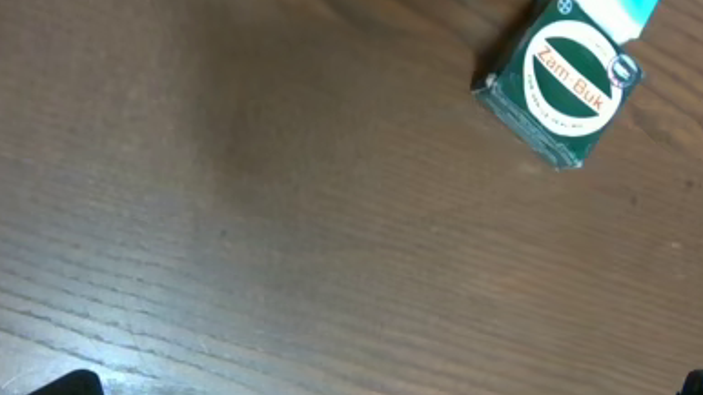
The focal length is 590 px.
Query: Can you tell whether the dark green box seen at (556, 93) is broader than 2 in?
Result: yes
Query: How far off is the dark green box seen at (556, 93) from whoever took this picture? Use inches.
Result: 11.2 in
